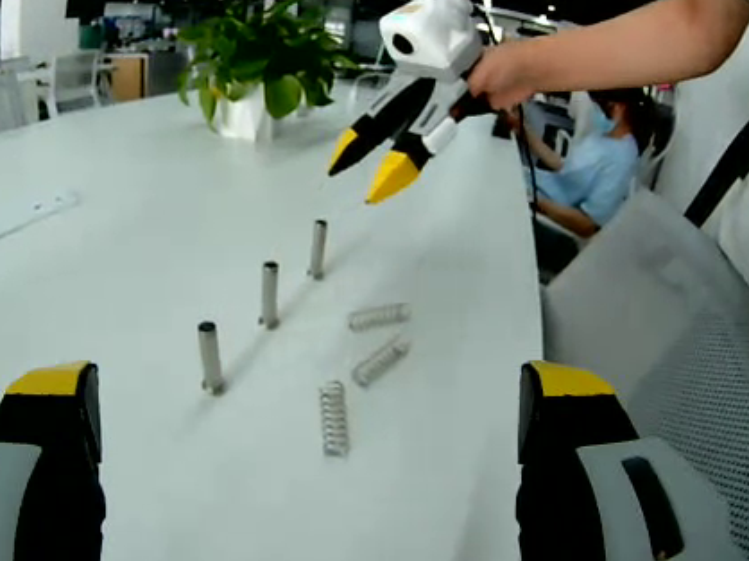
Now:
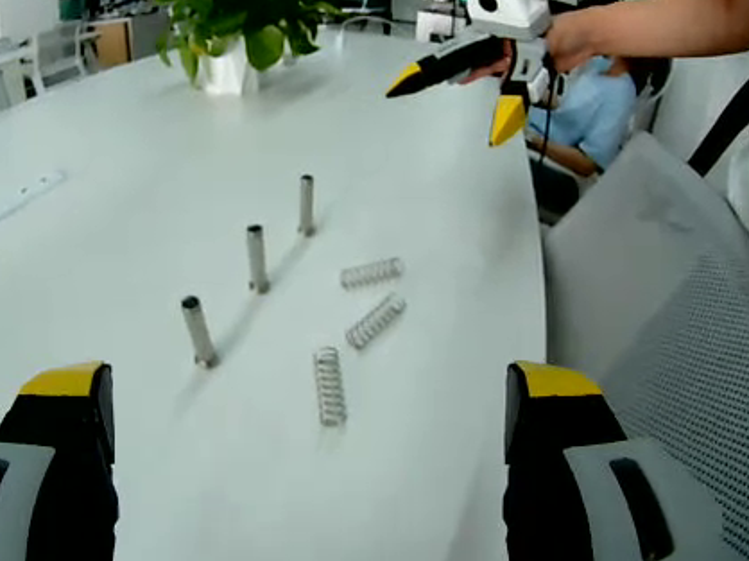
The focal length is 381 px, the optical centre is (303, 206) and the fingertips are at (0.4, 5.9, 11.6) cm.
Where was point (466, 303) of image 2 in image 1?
[467, 348]
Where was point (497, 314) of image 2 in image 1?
[496, 358]
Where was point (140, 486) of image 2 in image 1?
[137, 498]
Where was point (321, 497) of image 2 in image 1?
[322, 522]
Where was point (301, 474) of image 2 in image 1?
[304, 499]
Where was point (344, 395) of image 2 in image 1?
[349, 427]
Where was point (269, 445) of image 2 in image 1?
[273, 470]
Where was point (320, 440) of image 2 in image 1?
[324, 468]
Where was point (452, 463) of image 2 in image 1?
[452, 491]
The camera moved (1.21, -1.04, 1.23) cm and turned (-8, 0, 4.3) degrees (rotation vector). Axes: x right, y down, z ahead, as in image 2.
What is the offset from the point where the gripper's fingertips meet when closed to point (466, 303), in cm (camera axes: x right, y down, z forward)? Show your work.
In image 1: (467, 348)
Lens distortion: too large to triangulate
Depth: about 27.7 cm
Right of the camera: about 13.1 cm
Down from the camera: about 7.8 cm
Offset = (right, down, depth) - fingertips = (13.1, 7.8, 27.7) - (0.4, 5.9, 11.6) = (12.7, 1.9, 16.1) cm
Between the fingers? no
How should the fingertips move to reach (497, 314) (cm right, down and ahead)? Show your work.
In image 1: (496, 358)
Lens distortion: too large to triangulate
Depth: about 26.5 cm
Right of the camera: about 15.4 cm
Down from the camera: about 8.6 cm
Offset = (right, down, depth) - fingertips = (15.4, 8.6, 26.5) - (0.4, 5.9, 11.6) = (15.0, 2.7, 14.9) cm
Between the fingers? no
